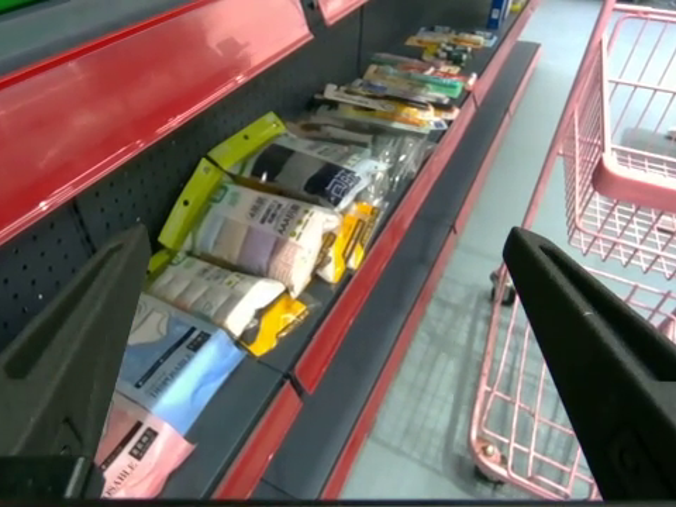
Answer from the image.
Which one is more in the foreground, the point at (506, 172) or the point at (349, 78)? The point at (349, 78)
As seen in the photo, which lies farther from the camera: the point at (203, 137) or the point at (410, 241)? The point at (410, 241)
Does the point at (504, 179) appear deeper in the image than the point at (624, 472)? (Y/N) Y
Range to the point at (407, 240) (m)? Roughly is fine. 1.3 m
